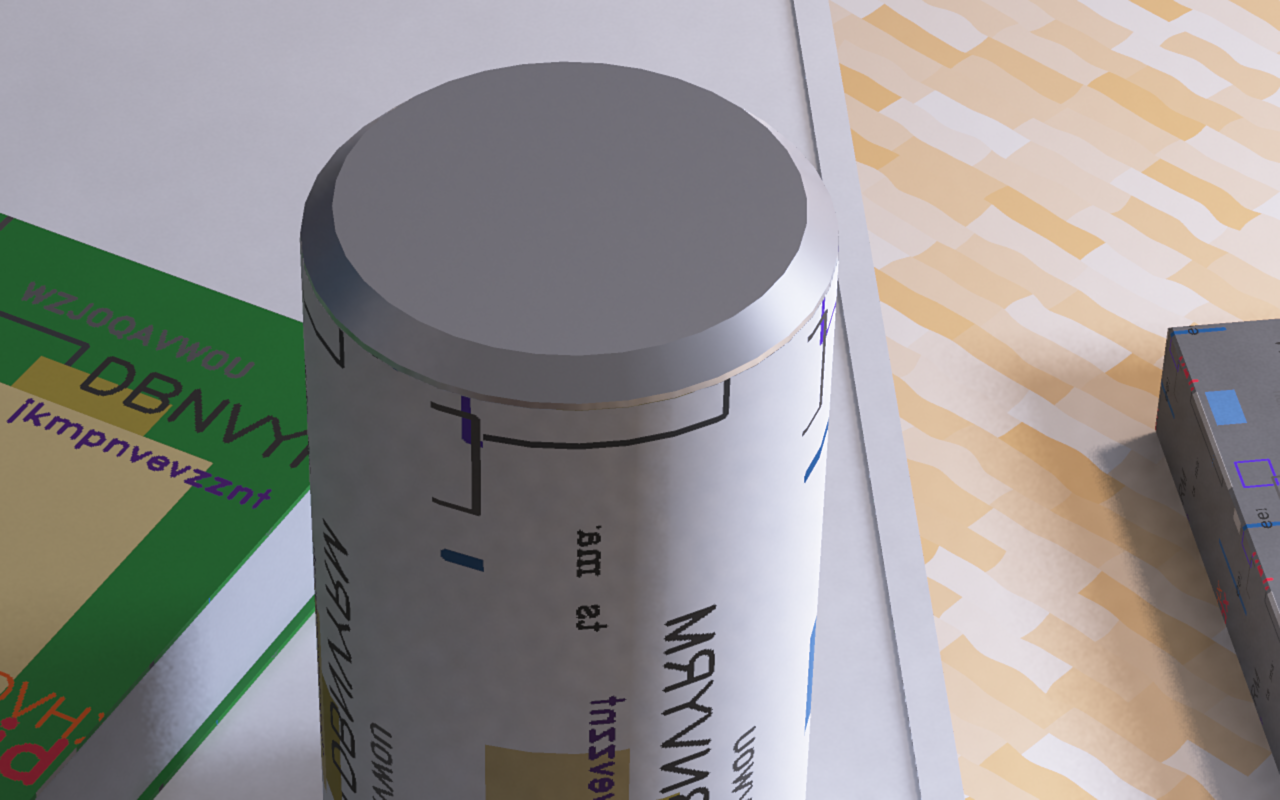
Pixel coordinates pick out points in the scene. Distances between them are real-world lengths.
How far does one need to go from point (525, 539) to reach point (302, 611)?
134 mm

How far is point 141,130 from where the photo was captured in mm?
741

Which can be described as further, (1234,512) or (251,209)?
(1234,512)

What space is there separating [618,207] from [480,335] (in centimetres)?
2.9

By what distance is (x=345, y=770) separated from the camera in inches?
22.52

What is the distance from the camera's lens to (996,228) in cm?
108.0

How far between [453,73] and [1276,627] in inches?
10.39

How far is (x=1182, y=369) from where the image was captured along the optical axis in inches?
39.03

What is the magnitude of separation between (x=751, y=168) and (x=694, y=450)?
0.040 meters

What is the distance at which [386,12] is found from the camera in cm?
76.9

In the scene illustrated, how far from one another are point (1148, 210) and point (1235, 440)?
0.421ft

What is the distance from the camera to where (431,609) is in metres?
0.536

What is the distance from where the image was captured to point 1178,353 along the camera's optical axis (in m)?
0.995

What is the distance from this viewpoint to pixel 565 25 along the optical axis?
76.7 centimetres

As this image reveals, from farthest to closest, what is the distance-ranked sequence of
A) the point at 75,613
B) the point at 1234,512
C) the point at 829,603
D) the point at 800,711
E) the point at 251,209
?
1. the point at 1234,512
2. the point at 251,209
3. the point at 829,603
4. the point at 75,613
5. the point at 800,711

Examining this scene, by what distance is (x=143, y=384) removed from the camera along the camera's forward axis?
652mm

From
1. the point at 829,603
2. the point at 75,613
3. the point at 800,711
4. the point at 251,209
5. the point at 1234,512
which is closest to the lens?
the point at 800,711

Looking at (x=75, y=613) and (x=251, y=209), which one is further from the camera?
(x=251, y=209)

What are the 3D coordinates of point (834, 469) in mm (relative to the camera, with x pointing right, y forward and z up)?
(30, 679, -11)

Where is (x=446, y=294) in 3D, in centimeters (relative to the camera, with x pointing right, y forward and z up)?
(-2.3, 51.7, 1.3)

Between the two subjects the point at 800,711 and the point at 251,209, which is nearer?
the point at 800,711

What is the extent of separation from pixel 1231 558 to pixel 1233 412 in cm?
3.6

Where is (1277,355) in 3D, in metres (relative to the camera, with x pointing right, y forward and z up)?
(0.146, 0.994, 0.010)
